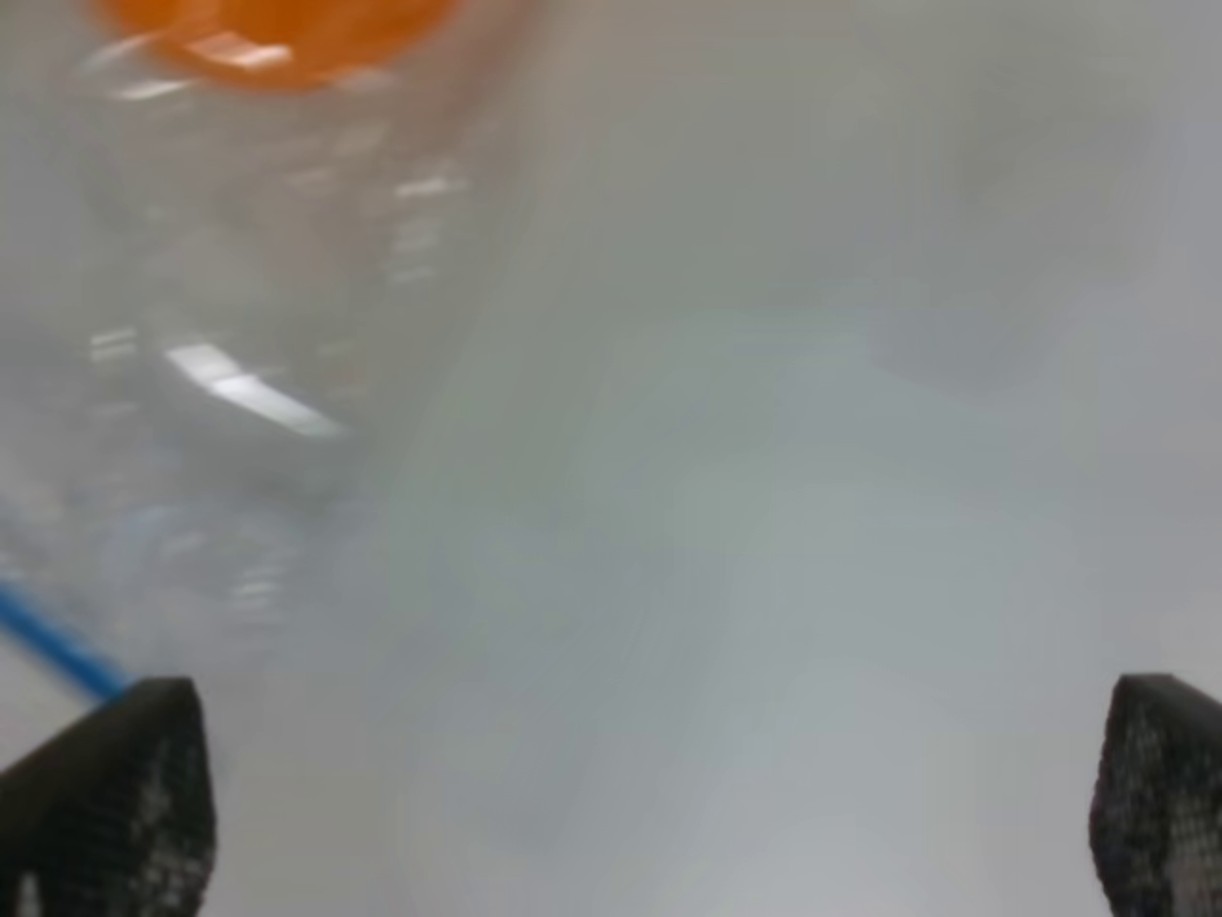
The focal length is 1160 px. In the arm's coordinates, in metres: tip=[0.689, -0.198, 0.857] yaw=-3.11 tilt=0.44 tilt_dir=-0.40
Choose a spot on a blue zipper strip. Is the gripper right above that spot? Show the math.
Blue zipper strip: pixel (56, 644)
Spot straight below the gripper: (841, 501)
Gap right in the image ~ -0.198 m
Gap up in the image ~ -0.059 m
Image right, in the arm's axes = (cos(yaw), sin(yaw)) = (cos(-3.11), sin(-3.11)) = (-1.000, -0.032)
Image up, in the arm's axes = (-sin(yaw), cos(yaw)) = (0.032, -1.000)
Move = gap right * image right + gap up * image up = -0.198 * (-1.000, -0.032) + (-0.059) * (0.032, -1.000) = (0.196, 0.065) m
Goal = tip + move = (0.689, -0.198) + (0.196, 0.065) = (0.885, -0.133) m
Distance to move = sqrt(0.196**2 + 0.065**2) = 0.206 m
Lined up (within 0.02 m)? 0.206 >= 0.02, so no
